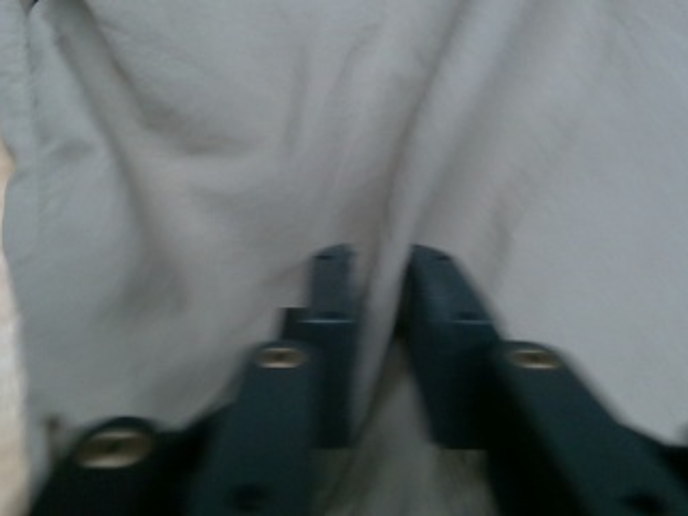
Compare the point at (24, 422) with the point at (306, 142): which one is closer to the camera?
The point at (24, 422).

What is the distance between the camera and the point at (579, 26)?
16 cm.

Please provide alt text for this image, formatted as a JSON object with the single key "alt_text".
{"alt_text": "Close view of dark gripper fingers on either side of a fold in pale grey fabric"}

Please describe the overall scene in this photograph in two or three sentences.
A pale grey piece of fabric with soft folds and creases fills most of the view. Two dark gripper fingers with brass-coloured fasteners extend from the bottom edge, with a ridge of the fabric running between them. A strip of a light beige surface is visible at the left edge, and the image is somewhat blurred.

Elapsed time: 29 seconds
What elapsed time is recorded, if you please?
The recorded elapsed time is 29 seconds.

From where this photo was taken, how far away is the cloth at pixel (201, 194)?
12 cm.

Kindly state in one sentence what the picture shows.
The picture shows a dark two-fingered gripper positioned over a creased, light grey piece of fabric.

Of the two, the point at (11, 44) and the point at (250, 261), which is closest to the camera?
The point at (250, 261).

